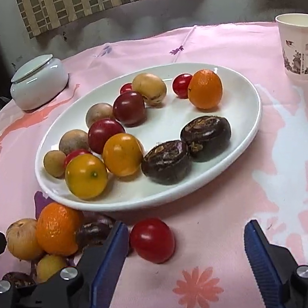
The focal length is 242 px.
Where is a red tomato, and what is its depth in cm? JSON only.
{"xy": [152, 240], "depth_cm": 15.6}
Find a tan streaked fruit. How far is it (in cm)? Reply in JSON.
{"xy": [23, 239], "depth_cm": 16.5}
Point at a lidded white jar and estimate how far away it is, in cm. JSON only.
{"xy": [39, 81], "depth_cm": 39.7}
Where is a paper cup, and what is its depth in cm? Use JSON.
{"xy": [300, 45], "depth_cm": 25.6}
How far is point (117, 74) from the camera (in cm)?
41.8
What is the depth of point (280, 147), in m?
0.217
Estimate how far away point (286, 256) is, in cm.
8.7
